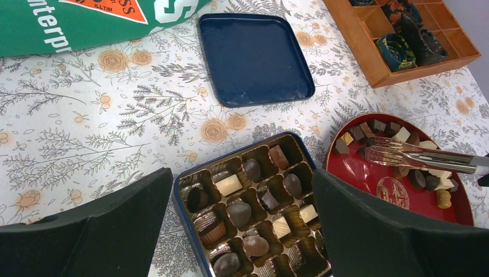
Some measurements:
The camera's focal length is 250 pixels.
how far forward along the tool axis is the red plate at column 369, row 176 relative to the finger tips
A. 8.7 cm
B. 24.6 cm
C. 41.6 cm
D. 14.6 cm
D. 14.6 cm
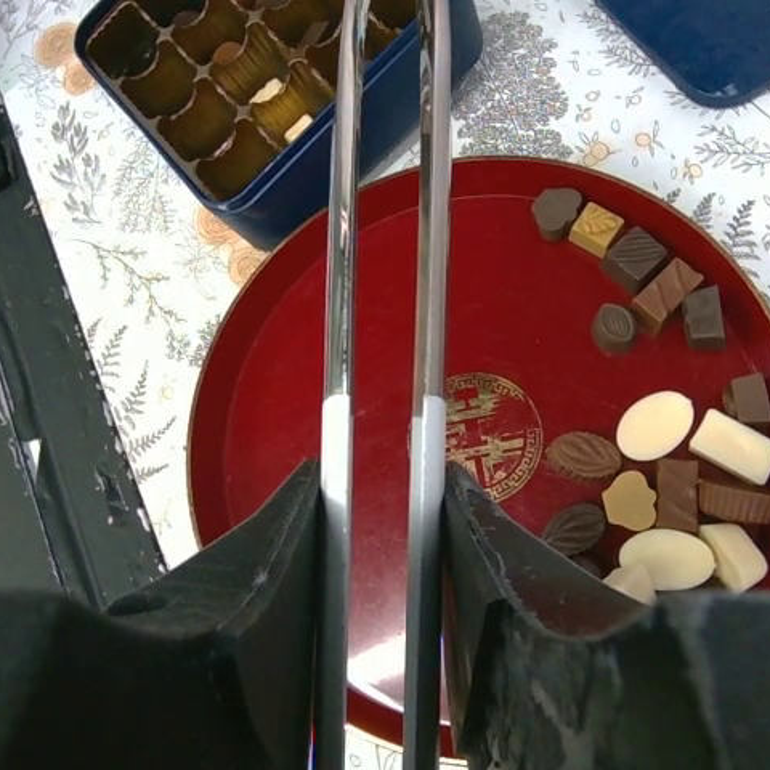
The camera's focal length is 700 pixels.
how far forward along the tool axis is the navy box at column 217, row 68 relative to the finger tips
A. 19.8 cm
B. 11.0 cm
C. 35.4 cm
C. 35.4 cm
